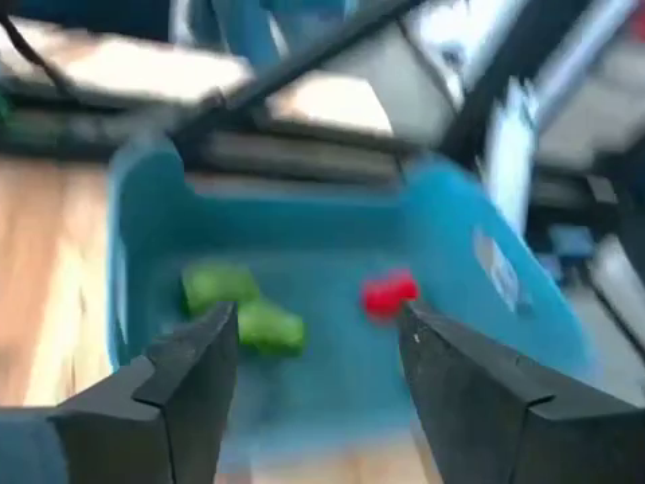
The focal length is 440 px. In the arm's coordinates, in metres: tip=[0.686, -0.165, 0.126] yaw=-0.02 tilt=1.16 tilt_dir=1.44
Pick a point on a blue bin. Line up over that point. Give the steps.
Blue bin: pixel (294, 229)
Spot straight below the gripper: (241, 481)
Error right in the image ~ 0.018 m
Error up in the image ~ 0.135 m
Image right, in the arm's axes = (cos(yaw), sin(yaw)) = (cos(-0.02), sin(-0.02)) = (1.000, -0.020)
Image up, in the arm's axes = (-sin(yaw), cos(yaw)) = (0.020, 1.000)
Move = error right * image right + error up * image up = 0.018 * (1.000, -0.020) + 0.135 * (0.020, 1.000) = (0.021, 0.135) m
New position = tip + move = (0.686, -0.165) + (0.021, 0.135) = (0.707, -0.030) m
Length of the move = sqrt(0.021**2 + 0.135**2) = 0.137 m
Lined up already (within 0.02 m)? 0.137 >= 0.02, so no
